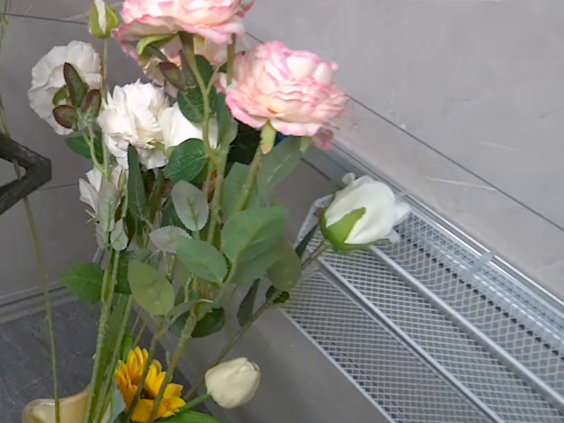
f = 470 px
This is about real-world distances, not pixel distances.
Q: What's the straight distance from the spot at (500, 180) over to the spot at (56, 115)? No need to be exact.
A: roughly 42 cm
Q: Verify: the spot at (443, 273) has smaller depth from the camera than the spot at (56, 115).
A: no
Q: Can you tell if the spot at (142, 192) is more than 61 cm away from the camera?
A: no
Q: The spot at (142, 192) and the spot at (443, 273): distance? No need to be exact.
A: roughly 33 cm
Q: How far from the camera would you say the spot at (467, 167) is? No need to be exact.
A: roughly 55 cm
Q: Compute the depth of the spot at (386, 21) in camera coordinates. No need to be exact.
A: roughly 57 cm
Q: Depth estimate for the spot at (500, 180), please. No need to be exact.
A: roughly 54 cm
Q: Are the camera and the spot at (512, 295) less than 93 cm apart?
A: yes
